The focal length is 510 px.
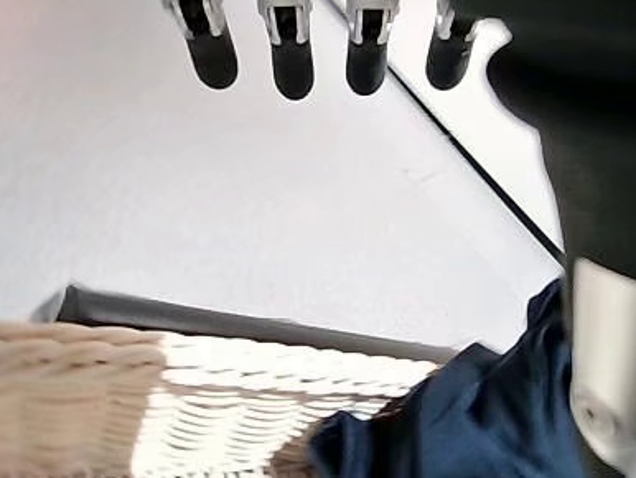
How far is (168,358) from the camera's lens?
20.0 cm

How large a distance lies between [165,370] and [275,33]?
13.1 cm

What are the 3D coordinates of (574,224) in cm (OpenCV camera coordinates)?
(3.4, -0.2, 7.0)

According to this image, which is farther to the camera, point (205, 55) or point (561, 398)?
point (561, 398)

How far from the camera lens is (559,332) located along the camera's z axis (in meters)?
0.214

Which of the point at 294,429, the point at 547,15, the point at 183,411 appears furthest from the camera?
the point at 294,429

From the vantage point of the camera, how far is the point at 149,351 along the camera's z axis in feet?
0.642

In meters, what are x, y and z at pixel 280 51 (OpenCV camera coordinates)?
(-0.012, -0.060, 0.163)

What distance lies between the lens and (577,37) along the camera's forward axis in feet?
0.177

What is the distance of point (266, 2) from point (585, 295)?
11.4 cm

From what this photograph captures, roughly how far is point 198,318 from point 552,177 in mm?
211

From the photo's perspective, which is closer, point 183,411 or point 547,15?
point 547,15

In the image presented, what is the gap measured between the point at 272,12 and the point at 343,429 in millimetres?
187

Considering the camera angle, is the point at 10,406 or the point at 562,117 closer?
the point at 562,117

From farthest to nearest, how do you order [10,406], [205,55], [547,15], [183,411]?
[183,411] > [10,406] > [205,55] > [547,15]

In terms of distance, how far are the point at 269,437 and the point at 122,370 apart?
0.302ft

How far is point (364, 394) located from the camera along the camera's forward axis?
252 mm

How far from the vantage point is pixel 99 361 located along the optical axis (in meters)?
0.188

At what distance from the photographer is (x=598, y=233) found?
0.222ft

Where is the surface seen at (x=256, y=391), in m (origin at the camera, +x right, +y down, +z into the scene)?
(-0.027, 0.066, 0.225)

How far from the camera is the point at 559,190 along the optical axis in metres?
0.069

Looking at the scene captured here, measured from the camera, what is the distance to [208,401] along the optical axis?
0.220m

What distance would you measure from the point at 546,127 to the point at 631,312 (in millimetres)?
30
